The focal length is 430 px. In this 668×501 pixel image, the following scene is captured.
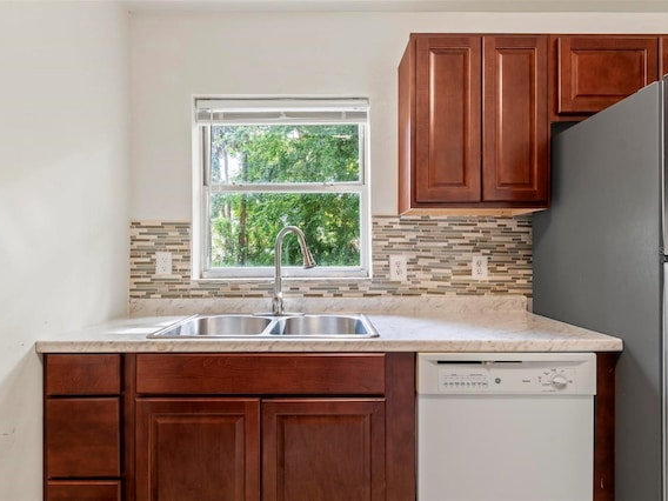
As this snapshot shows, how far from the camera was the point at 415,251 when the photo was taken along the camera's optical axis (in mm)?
2091

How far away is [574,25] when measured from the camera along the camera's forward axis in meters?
2.10

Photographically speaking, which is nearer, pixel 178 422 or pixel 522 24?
pixel 178 422

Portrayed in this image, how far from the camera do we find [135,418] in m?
1.41

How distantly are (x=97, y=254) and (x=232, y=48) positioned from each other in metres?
1.15

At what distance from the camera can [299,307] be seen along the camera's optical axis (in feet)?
6.80

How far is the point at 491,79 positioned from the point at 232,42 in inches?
47.5

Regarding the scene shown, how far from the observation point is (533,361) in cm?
142

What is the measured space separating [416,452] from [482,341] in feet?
1.39

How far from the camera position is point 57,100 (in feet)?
4.82

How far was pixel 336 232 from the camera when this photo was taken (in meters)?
2.19

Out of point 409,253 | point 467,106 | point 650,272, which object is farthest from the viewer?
point 409,253

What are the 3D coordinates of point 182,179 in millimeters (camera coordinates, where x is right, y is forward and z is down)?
(-735, 2080, -345)

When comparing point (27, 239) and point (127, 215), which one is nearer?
point (27, 239)

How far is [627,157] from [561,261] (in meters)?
0.52

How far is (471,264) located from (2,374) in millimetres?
1863

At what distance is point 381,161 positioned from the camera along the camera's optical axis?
2.10m

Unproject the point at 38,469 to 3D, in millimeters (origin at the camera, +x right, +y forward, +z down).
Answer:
(-958, 1375, 710)

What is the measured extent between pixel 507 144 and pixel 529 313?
81 cm

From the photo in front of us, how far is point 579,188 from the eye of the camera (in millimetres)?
1620

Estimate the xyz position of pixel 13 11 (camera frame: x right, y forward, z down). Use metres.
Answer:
(-0.94, 1.25, -0.70)

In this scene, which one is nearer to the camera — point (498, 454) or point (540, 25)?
point (498, 454)

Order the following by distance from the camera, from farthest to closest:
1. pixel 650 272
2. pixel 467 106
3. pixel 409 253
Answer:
pixel 409 253
pixel 467 106
pixel 650 272
